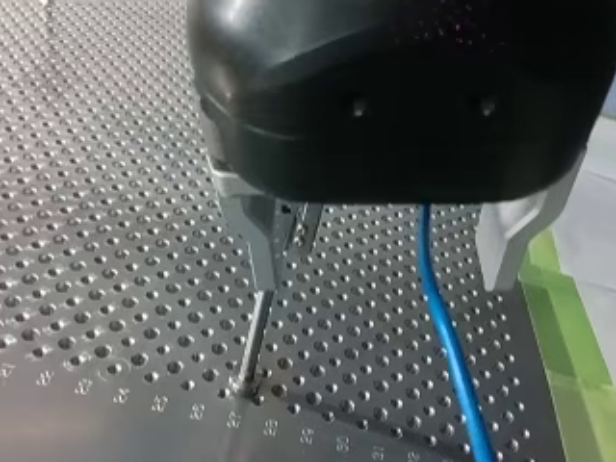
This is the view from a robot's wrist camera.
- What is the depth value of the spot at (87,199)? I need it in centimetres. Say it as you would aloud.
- Forty-three centimetres.
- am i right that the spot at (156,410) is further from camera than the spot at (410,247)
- No.
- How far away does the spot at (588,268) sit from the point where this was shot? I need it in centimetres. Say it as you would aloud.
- Fifty centimetres.
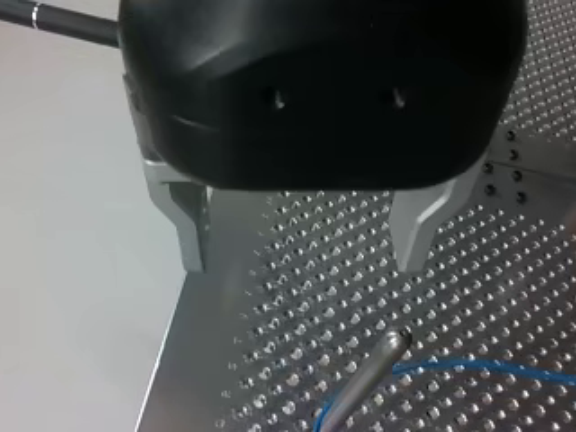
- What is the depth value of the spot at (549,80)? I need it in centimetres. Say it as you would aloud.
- Sixty-nine centimetres.
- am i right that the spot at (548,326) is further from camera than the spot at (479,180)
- No.
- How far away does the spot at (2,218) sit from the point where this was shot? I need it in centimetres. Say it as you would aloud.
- Forty-three centimetres.
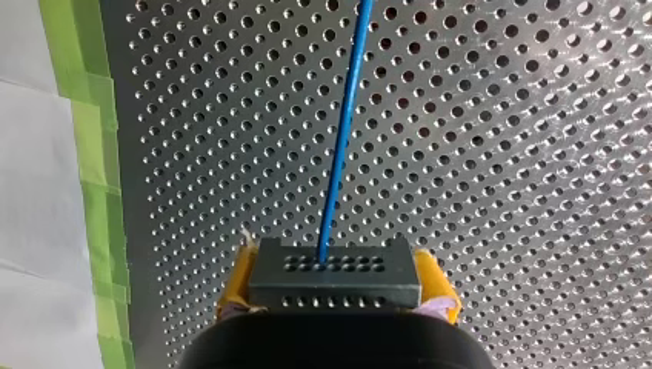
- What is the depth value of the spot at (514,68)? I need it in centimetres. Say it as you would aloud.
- Thirty-two centimetres.
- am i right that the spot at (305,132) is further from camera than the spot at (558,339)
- No.
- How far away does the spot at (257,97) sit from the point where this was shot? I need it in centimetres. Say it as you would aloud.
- Thirty-six centimetres.
